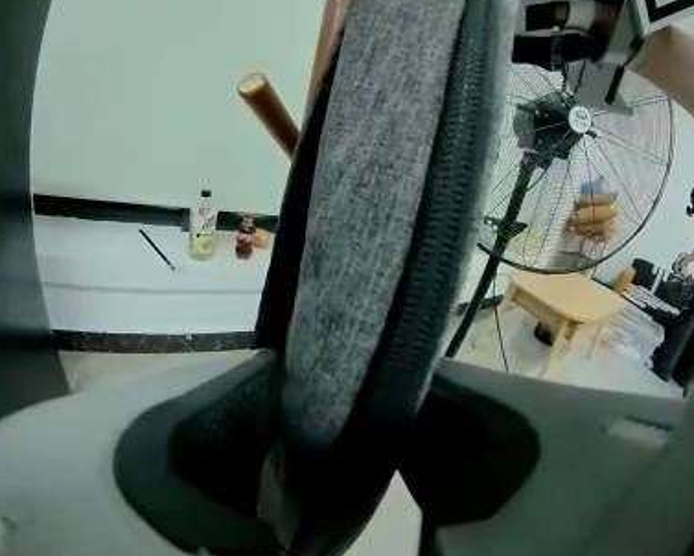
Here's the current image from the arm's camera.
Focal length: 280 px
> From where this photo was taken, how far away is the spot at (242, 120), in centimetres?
78.2 centimetres
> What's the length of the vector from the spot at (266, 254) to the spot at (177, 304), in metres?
0.349 metres
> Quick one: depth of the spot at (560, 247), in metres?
2.204 metres
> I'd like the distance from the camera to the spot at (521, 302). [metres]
1.265 metres
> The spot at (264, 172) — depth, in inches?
36.0 inches
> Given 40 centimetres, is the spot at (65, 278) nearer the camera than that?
No
